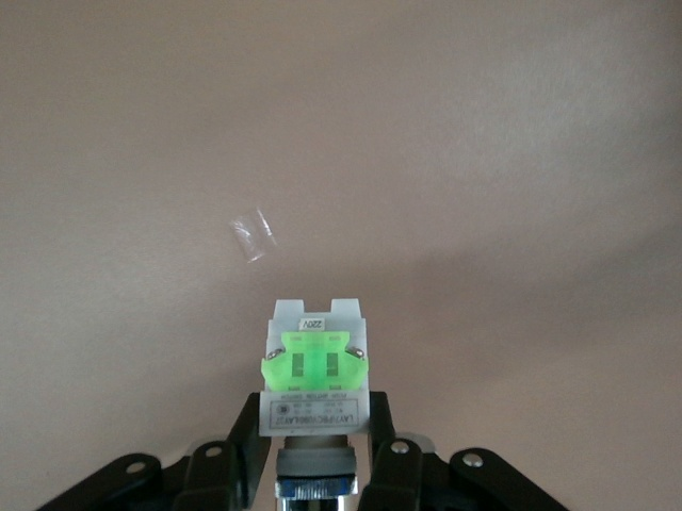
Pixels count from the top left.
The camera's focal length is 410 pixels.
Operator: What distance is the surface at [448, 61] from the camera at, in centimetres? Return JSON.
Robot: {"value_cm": 23.6}
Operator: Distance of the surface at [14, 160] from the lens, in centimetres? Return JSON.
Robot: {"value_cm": 28.7}
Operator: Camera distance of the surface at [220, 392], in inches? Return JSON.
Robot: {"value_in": 11.1}
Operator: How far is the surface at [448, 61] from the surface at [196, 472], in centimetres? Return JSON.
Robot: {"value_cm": 23.5}
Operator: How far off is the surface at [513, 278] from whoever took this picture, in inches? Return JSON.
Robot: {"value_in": 9.6}
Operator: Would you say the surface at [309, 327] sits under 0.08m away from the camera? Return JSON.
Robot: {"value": false}
